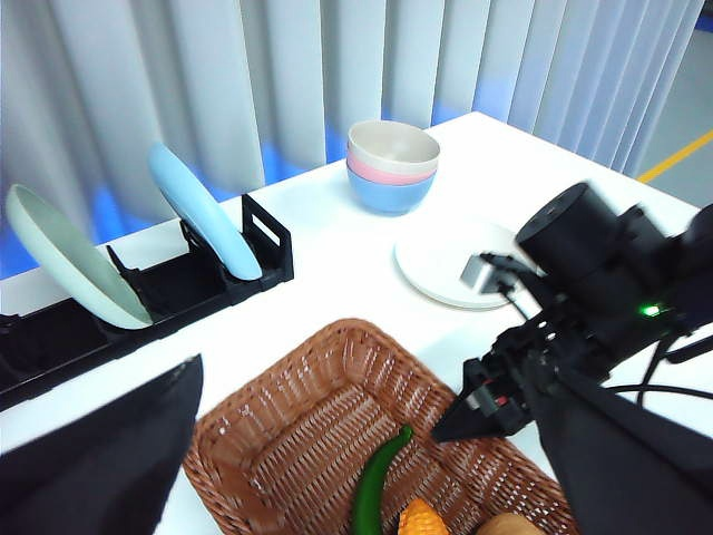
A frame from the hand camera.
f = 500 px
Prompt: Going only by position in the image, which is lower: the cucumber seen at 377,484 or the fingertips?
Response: The cucumber seen at 377,484.

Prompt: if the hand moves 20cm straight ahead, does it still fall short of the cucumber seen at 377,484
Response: Yes.

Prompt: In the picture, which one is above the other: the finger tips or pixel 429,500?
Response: The finger tips.

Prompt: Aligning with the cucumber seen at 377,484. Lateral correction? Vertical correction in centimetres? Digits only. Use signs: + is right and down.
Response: [+1.1, +26.6]

